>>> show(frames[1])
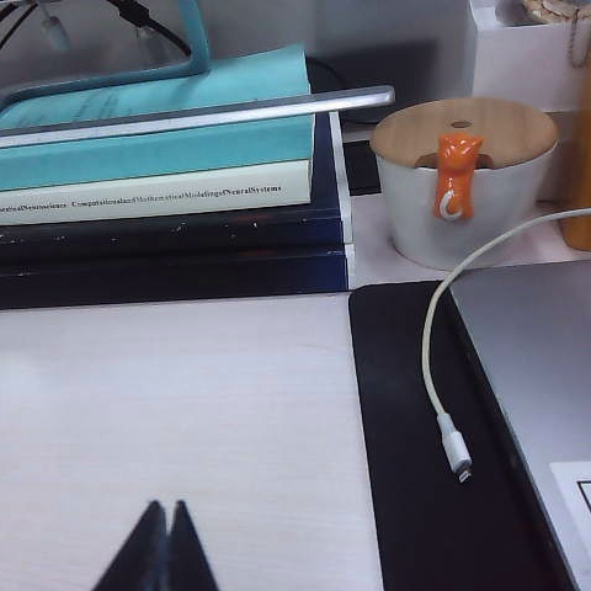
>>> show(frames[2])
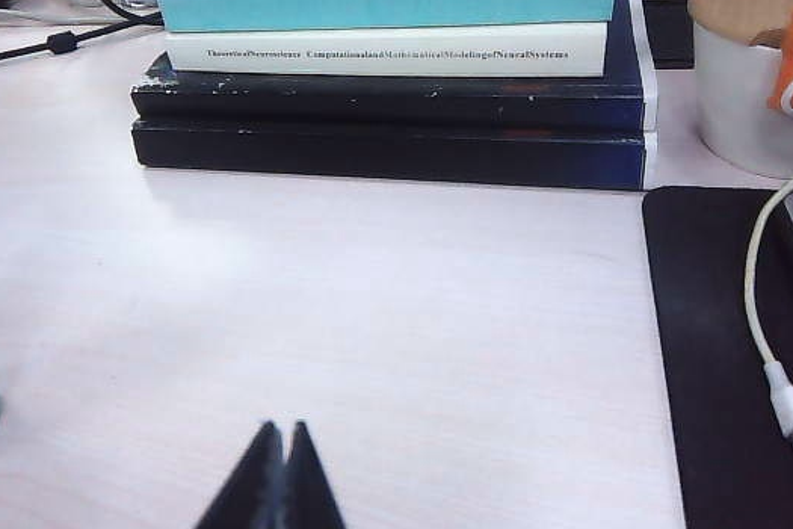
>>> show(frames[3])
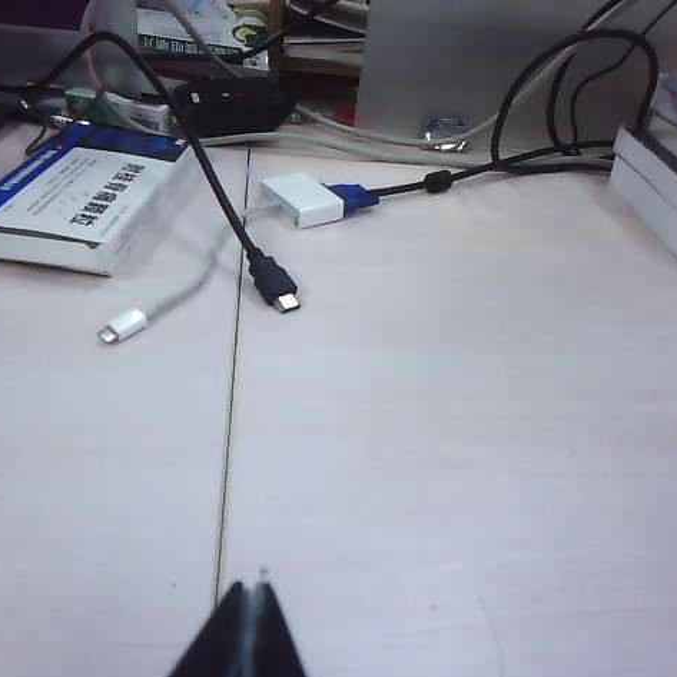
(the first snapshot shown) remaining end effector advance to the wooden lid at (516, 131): 269 millimetres.
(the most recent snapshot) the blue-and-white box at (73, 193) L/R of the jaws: Left.
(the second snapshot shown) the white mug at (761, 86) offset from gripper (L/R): Right 191 millimetres.
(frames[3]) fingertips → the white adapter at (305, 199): 407 millimetres.
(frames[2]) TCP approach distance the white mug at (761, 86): 230 millimetres.
